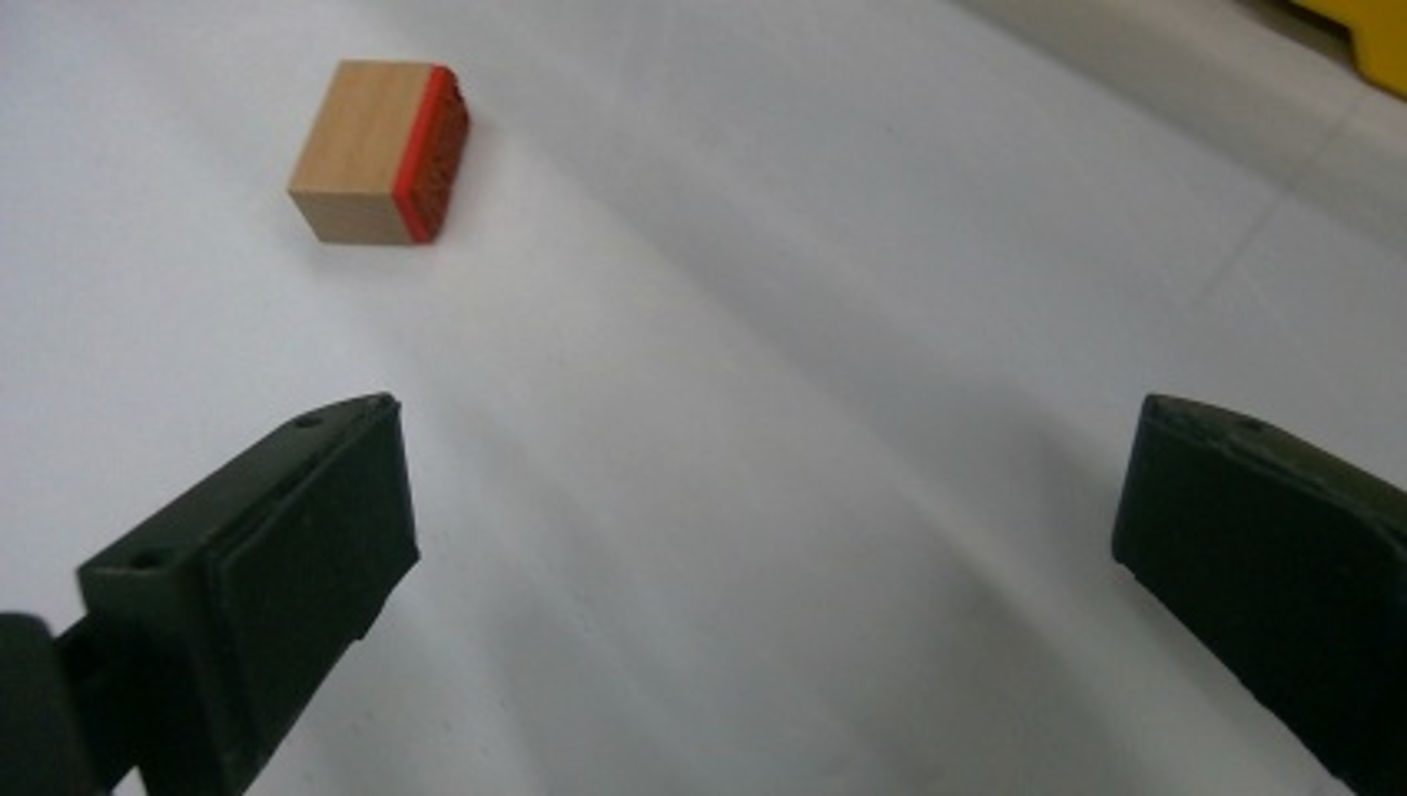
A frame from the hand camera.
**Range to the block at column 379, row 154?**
around 0.134 metres

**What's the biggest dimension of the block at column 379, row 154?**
around 0.039 metres

